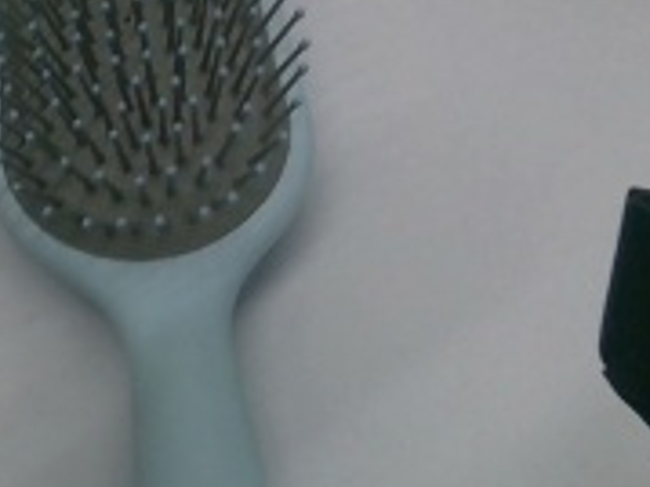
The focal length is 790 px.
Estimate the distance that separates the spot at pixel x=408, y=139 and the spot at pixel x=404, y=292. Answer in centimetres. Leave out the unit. 3.7
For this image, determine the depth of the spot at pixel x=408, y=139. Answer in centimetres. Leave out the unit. 18.8
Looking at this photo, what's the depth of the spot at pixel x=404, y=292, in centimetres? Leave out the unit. 17.5
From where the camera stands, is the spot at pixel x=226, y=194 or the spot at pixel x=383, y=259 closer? spot at pixel x=226, y=194
